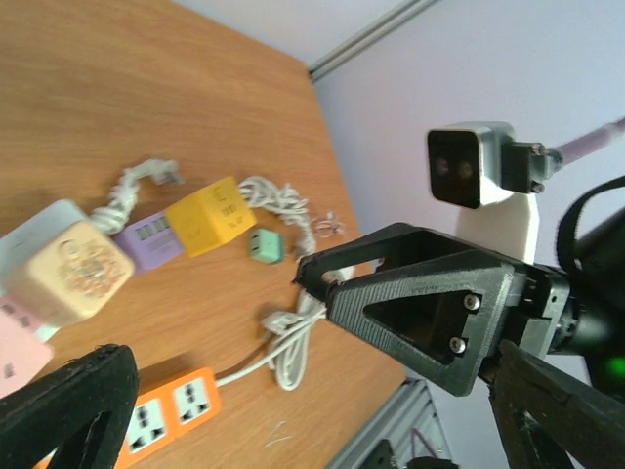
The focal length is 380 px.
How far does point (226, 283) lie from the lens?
0.477m

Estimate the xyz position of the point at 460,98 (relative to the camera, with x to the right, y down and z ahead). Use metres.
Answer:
(0.283, -0.250, 0.712)

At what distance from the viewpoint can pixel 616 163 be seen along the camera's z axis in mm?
590

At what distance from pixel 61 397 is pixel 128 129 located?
42.7 cm

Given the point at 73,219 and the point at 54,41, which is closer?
the point at 73,219

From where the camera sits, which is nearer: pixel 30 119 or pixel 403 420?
pixel 30 119

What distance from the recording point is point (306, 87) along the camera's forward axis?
805mm

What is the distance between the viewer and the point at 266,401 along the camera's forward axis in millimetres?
470

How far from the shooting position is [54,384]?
6.9 cm

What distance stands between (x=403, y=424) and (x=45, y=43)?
2.515 feet

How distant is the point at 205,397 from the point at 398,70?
2.268ft

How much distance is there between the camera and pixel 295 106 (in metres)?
0.744

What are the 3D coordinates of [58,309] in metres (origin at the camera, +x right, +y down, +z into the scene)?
(-0.172, 0.053, 0.259)

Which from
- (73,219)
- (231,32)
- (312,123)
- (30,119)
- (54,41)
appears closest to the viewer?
(73,219)

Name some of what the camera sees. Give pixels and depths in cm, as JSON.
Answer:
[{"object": "yellow cube", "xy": [217, 214], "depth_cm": 37.8}, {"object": "small green adapter", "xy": [262, 244], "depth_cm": 51.6}]

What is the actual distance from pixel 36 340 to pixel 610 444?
281 millimetres

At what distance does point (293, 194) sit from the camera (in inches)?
23.20

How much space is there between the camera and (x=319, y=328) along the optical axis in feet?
1.951
